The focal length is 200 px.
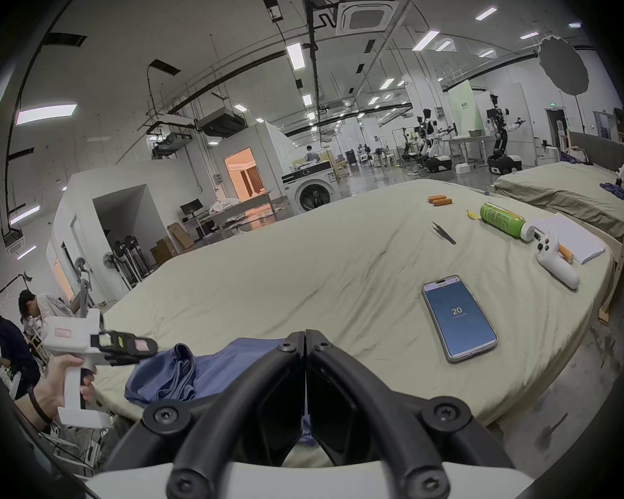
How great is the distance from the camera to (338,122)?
24.237 feet

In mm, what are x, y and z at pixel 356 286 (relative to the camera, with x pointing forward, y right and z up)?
(386, 89, -74)

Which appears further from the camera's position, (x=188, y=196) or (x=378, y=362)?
(x=188, y=196)

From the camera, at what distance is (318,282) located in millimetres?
448

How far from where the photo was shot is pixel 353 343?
0.27 metres

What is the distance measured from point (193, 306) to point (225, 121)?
255.77 inches

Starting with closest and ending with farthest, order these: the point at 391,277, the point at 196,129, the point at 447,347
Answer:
1. the point at 447,347
2. the point at 391,277
3. the point at 196,129

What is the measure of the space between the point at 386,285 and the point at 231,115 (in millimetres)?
6886

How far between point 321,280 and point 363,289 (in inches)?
4.44

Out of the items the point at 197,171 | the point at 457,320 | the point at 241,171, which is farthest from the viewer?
the point at 241,171

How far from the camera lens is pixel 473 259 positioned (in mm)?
310

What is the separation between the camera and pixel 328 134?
25.025ft

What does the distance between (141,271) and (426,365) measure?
6.44 meters

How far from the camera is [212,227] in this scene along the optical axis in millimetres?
6172

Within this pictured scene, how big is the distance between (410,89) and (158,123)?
8018 mm

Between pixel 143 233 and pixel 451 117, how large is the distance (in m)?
10.99

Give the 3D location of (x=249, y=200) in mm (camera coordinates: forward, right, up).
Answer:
(2202, -734, 569)

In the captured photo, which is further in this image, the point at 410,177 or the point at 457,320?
the point at 410,177

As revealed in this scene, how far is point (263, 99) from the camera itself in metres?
7.38

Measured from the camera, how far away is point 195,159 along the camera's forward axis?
19.237 ft

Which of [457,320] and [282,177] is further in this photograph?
[282,177]

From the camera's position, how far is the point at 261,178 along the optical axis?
6.88 metres

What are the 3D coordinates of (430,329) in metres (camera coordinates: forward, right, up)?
(0.234, 0.166, -0.113)
